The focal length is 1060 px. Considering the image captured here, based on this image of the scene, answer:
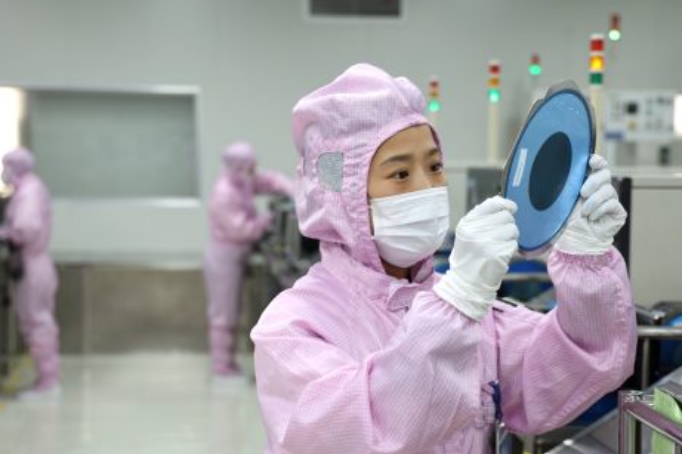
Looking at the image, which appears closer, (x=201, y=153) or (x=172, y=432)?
(x=172, y=432)

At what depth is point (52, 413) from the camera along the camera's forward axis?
588 centimetres

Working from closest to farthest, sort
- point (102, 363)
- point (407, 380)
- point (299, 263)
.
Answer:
1. point (407, 380)
2. point (299, 263)
3. point (102, 363)

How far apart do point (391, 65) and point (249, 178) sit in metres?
1.75

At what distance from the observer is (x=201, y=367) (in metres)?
7.15

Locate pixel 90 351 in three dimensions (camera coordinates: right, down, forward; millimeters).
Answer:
(-1755, 872, 7366)

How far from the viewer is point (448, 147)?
799 centimetres

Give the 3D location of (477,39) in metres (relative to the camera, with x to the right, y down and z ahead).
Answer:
(1.01, -1.40, 7.94)

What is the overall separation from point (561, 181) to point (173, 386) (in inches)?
212

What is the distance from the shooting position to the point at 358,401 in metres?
1.31

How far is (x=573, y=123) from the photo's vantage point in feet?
4.79

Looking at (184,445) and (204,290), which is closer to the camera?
(184,445)

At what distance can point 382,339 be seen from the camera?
1537 millimetres

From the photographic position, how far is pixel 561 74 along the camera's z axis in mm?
7984

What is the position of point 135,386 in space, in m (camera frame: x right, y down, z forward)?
(-1.28, 0.99, 6.54)

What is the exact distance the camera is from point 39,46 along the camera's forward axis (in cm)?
755

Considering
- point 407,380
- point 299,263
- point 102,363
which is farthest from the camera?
point 102,363

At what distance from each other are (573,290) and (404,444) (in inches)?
14.5

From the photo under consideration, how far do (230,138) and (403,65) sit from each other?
139 centimetres

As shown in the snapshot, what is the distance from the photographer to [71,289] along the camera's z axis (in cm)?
722

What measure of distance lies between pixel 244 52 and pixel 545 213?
6.45 metres

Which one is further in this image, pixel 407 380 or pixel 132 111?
pixel 132 111

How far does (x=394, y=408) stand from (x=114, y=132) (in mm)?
6716
